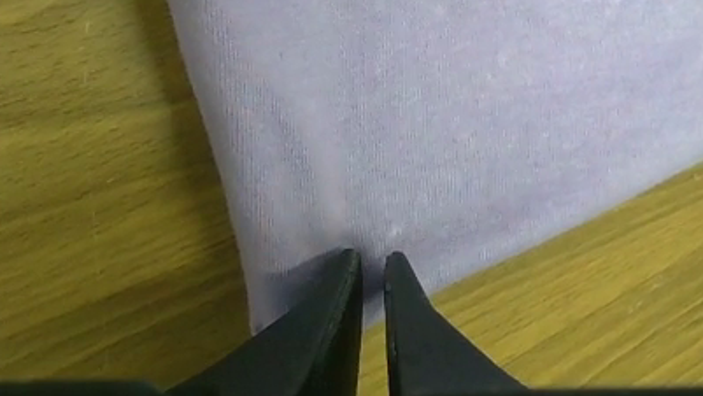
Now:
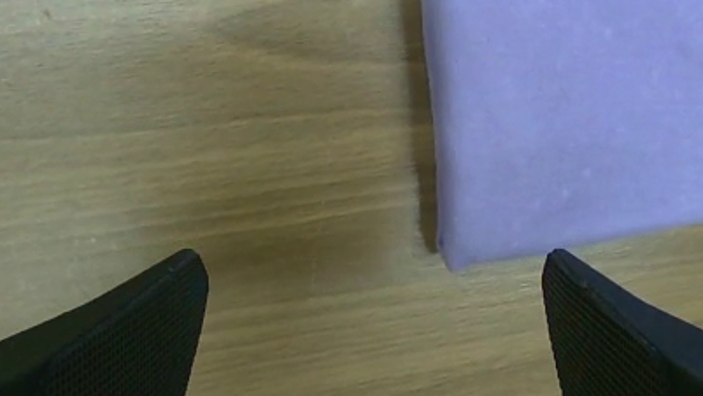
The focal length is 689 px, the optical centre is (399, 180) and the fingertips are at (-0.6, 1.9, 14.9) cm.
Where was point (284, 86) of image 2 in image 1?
out of view
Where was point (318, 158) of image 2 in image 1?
[79, 268]
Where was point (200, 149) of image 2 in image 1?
out of view
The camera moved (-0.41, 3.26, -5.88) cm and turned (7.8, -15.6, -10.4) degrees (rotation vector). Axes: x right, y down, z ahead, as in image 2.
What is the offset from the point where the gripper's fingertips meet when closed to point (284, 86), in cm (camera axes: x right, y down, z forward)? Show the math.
In image 1: out of view, so can't triangulate
Depth by eye ≈ 18.8 cm
Right of the camera = (x − centre x) × depth / focal length = (284 − 399) × 18.8 / 689 = -3.1 cm
Down from the camera = (y − centre y) × depth / focal length = (86 − 180) × 18.8 / 689 = -2.6 cm
From the fingertips = (right, down, depth) − fingertips = (-3.1, -2.6, 18.8) − (-0.6, 1.9, 14.9) = (-2.5, -4.5, 3.9) cm
If I closed now, would that point be between the fingertips? no
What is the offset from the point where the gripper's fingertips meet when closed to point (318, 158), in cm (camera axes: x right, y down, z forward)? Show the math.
In image 1: (79, 268)
Lens distortion: small
With the camera's turn undone = (79, 268) rotated by (-7.8, 15.6, 10.4) degrees = (263, 314)
Shift in y = 314 − 158 = 156 px
Pixels from centre = 314 − 180 = 134 px
Depth = (focal length × move down − pixels from centre × move ahead) / shift = (689 × 3.26 − 134 × (-5.88)) / 156 = (2246.14 − (-787.92)) / 156 = 3034.06 / 156 = 19.4 cm
Right of the camera = (x − centre x) × depth / focal length = (318 − 399) × 19.4 / 689 = -2.3 cm
Down from the camera = (y − centre y) × depth / focal length = (158 − 180) × 19.4 / 689 = -0.6 cm
From the fingertips = (right, down, depth) − fingertips = (-2.3, -0.6, 19.4) − (-0.6, 1.9, 14.9) = (-1.7, -2.5, 4.5) cm
If I closed now, would that point be between the fingertips? no
